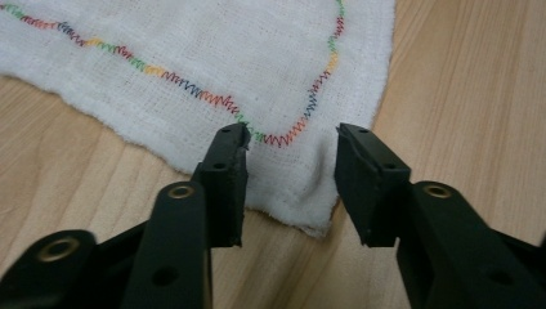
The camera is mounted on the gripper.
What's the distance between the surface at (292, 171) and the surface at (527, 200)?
0.093 m
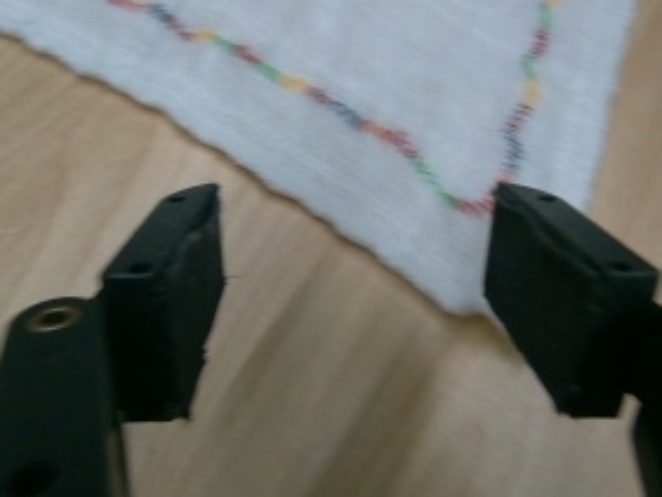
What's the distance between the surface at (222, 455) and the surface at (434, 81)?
0.123 m
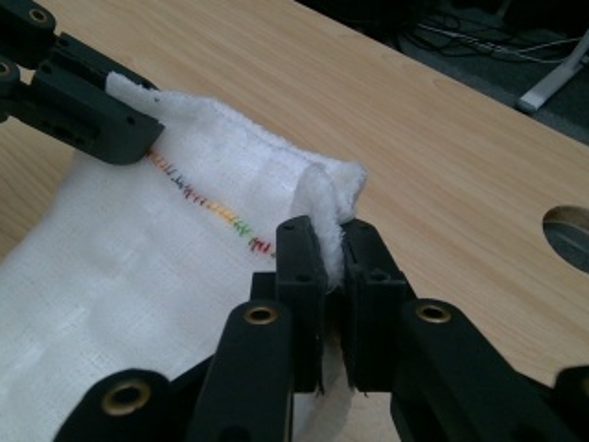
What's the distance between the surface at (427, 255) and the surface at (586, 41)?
1.704 m
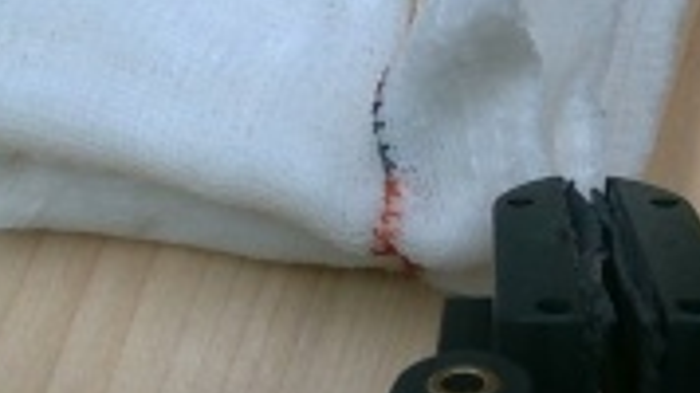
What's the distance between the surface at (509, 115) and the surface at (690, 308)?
0.039 m
